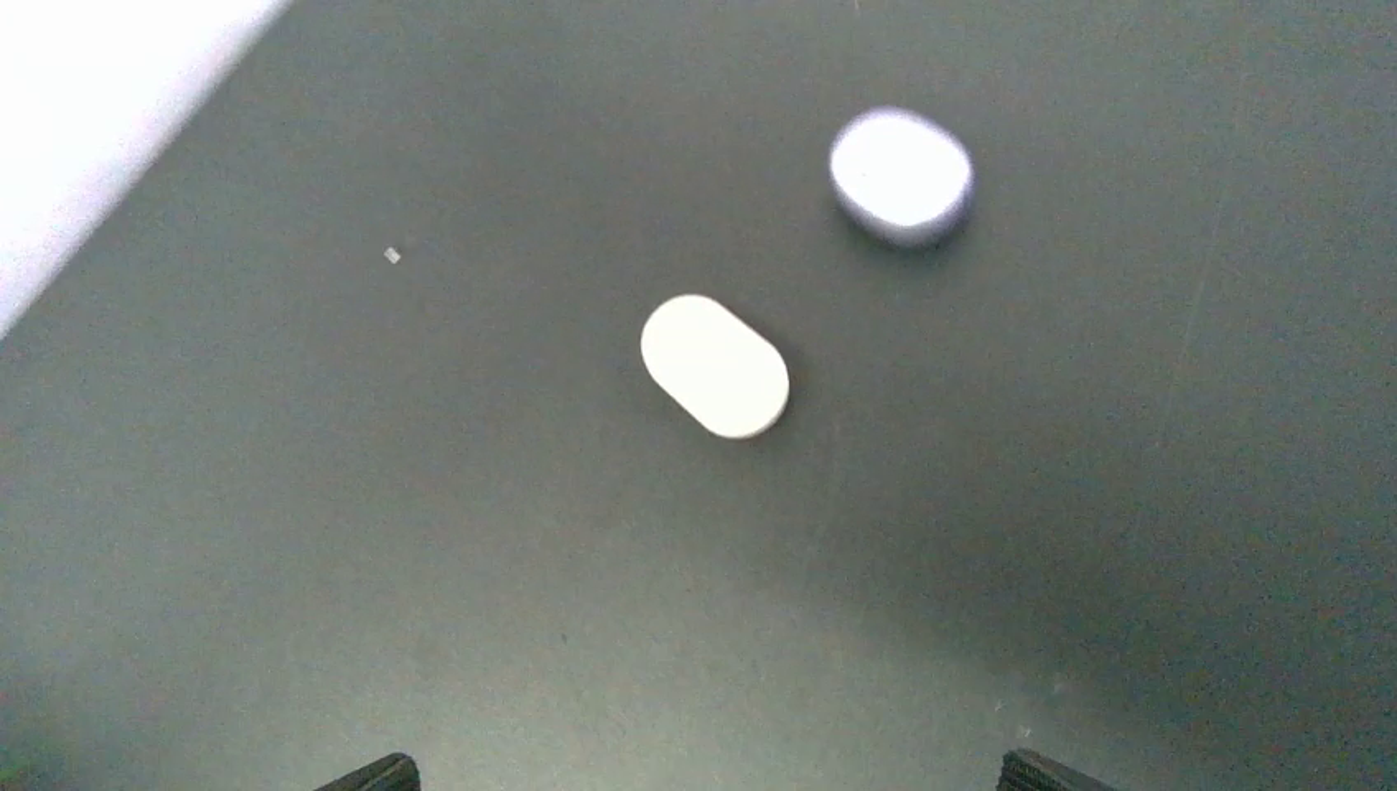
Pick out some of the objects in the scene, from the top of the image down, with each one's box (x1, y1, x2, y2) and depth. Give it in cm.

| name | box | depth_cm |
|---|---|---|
| white round object | [830, 107, 974, 246] | 28.7 |
| white oval object | [641, 295, 789, 440] | 28.3 |

